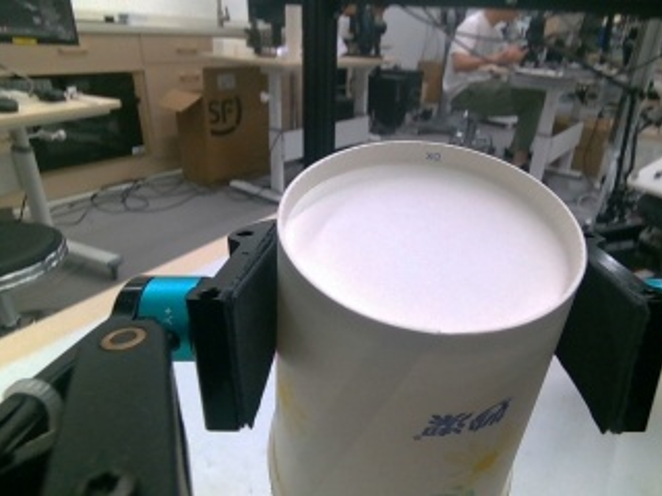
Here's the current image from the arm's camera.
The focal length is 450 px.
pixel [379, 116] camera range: 4.1 metres
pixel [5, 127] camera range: 1.2 metres
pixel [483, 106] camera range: 2.8 metres
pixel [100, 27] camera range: 2.3 metres
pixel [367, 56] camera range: 2.6 metres
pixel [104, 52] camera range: 2.4 metres
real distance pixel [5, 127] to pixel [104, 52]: 1.3 metres
